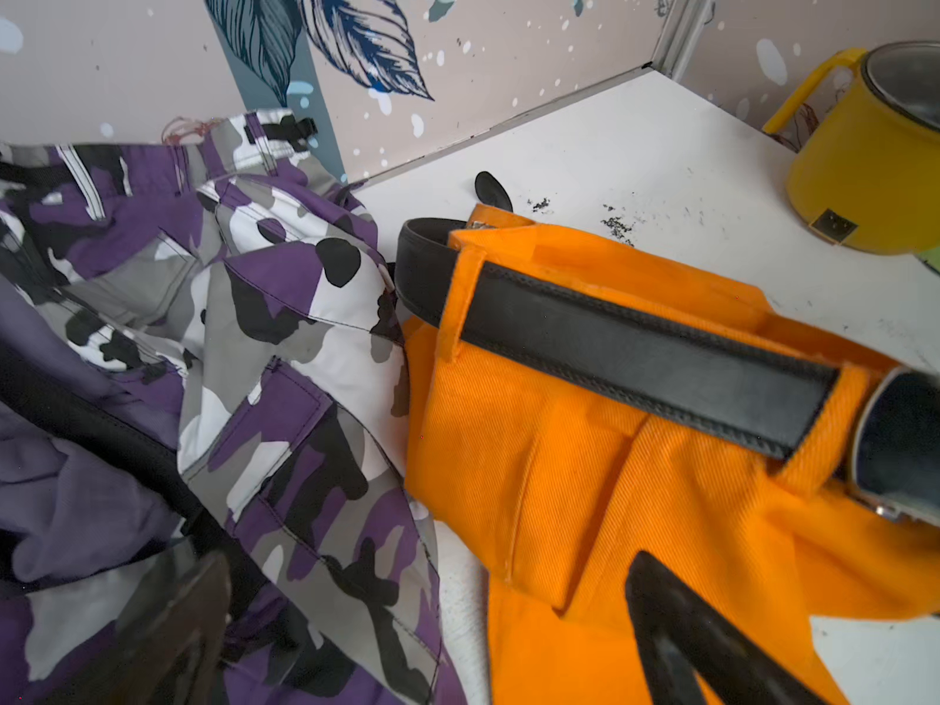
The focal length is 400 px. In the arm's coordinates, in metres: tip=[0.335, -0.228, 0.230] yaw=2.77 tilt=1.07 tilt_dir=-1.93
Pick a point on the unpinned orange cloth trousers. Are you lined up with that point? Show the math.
Unpinned orange cloth trousers: at (563, 480)
Spot straight below the gripper: (433, 606)
Gap right in the image ≈ 0.062 m
Gap up in the image ≈ 0.042 m
Image right, in the arm's axes = (cos(yaw), sin(yaw)) = (cos(2.77), sin(2.77)) = (-0.932, 0.363)
Image up, in the arm's axes = (-sin(yaw), cos(yaw)) = (-0.363, -0.932)
Move = gap right × image right + gap up × image up = 0.062 × (-0.932, 0.363) + 0.042 × (-0.363, -0.932) = (-0.073, -0.017) m
New position = tip + move = (0.335, -0.228) + (-0.073, -0.017) = (0.262, -0.245) m
Length of the move = √((-0.073)² + (-0.017)²) = 0.075 m
Lined up (within 0.02 m)? 0.075 ≥ 0.02, so no
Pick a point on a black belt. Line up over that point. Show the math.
Black belt: at (747, 395)
Spot straight below the gripper: (433, 606)
Gap right in the image ≈ 0.114 m
Gap up in the image ≈ 0.053 m
Image right, in the arm's axes = (cos(yaw), sin(yaw)) = (cos(2.77), sin(2.77)) = (-0.932, 0.363)
Image up, in the arm's axes = (-sin(yaw), cos(yaw)) = (-0.363, -0.932)
Move = gap right × image right + gap up × image up = 0.114 × (-0.932, 0.363) + 0.053 × (-0.363, -0.932) = (-0.125, -0.008) m
New position = tip + move = (0.335, -0.228) + (-0.125, -0.008) = (0.210, -0.236) m
Length of the move = √((-0.125)² + (-0.008)²) = 0.125 m
Already lined up (within 0.02 m)? 0.125 ≥ 0.02, so no
